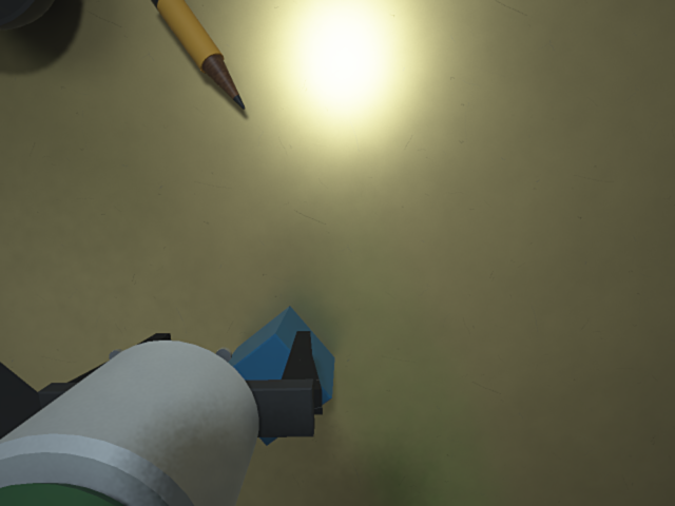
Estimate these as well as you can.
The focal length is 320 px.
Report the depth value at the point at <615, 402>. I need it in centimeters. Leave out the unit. 25.6
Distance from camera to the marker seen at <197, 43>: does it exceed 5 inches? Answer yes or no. yes
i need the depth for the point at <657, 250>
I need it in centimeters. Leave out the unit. 23.6
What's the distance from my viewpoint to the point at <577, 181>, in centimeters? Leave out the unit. 23.0
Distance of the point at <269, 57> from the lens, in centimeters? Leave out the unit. 22.2
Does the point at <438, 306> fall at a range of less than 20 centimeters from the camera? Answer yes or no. no
